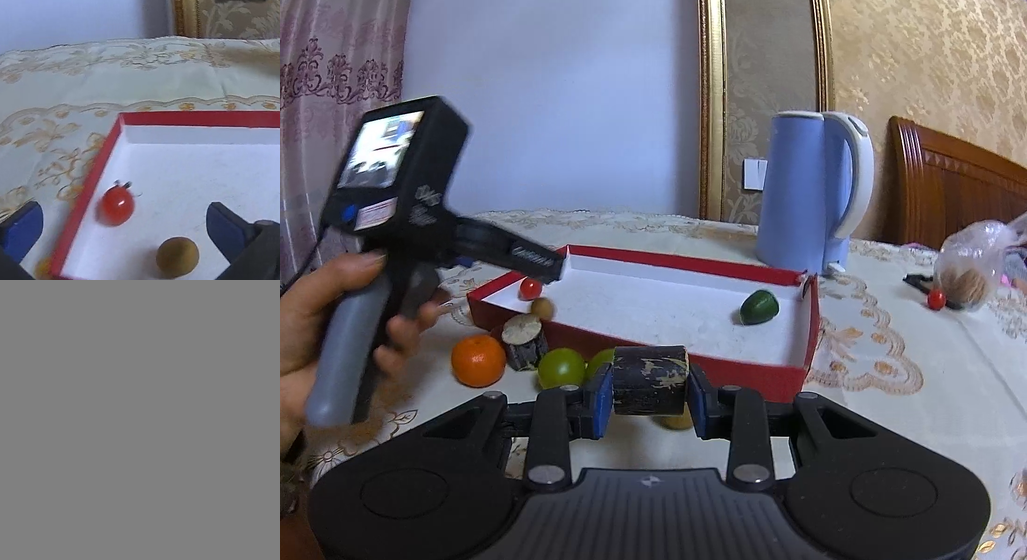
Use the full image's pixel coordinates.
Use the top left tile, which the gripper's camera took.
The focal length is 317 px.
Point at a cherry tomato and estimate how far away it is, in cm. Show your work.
Pixel: (115, 206)
Edge pixels: (98, 201), (134, 206)
Span in pixels = √((134 - 98)² + (206 - 201)²) = 36 px
Real span ≈ 2.7 cm
Distance = focal length × real span / span in pixels = 317 × 2.7 / 36 = 23.8 cm
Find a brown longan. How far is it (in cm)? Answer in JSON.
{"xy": [176, 258], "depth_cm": 17.4}
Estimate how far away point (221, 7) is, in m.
0.838
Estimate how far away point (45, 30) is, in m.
0.933
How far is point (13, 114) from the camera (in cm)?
41.9
